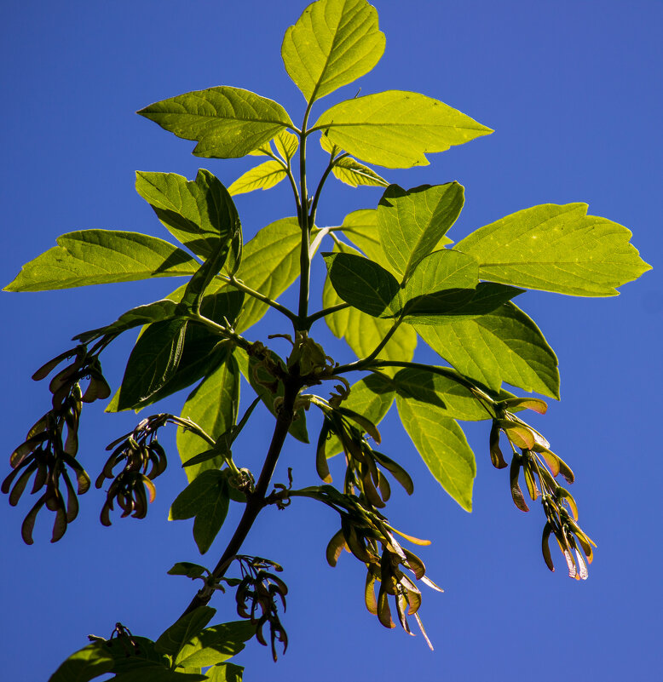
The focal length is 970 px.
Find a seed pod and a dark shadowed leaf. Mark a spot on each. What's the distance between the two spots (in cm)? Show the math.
Seed pod: pixel (323, 452), depth ≈ 40.1 cm
Dark shadowed leaf: pixel (190, 208), depth ≈ 40.8 cm
Gap in the image plane ≈ 11.7 cm
Depth gap = 40.8 - 40.1 = 0.7 cm
Distance = √(gap in the image plane² + depth gap²) = √(11.7² + 0.7²) = 11.7 cm
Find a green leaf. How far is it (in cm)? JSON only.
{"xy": [556, 251], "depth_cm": 40.7}
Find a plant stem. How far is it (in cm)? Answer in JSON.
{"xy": [255, 496], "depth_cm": 39.7}
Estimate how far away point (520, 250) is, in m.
0.41
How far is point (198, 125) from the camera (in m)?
0.41
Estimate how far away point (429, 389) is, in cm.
42.5
